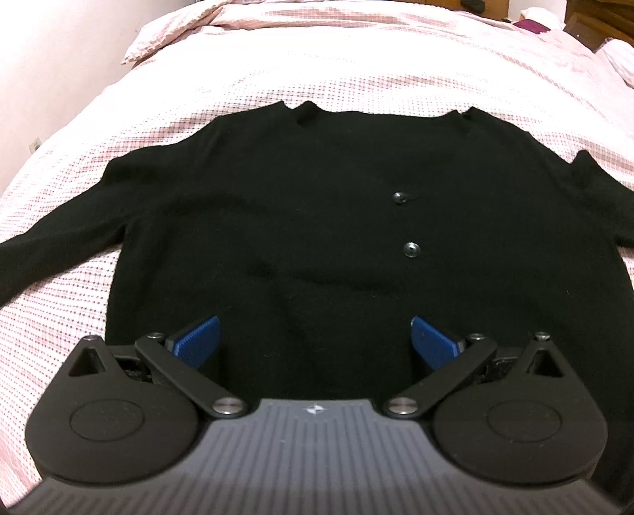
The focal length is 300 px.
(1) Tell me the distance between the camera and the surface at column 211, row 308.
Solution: 18.1 centimeters
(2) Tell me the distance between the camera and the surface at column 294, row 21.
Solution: 69.2 centimeters
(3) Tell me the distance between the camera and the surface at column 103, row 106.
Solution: 46.4 centimeters
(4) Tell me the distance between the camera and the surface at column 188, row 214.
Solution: 23.2 centimeters
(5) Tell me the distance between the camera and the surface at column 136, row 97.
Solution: 45.0 centimeters
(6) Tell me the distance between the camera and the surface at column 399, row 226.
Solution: 21.1 centimeters
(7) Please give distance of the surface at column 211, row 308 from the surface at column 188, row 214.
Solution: 9.3 centimeters
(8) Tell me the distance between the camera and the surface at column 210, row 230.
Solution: 22.0 centimeters
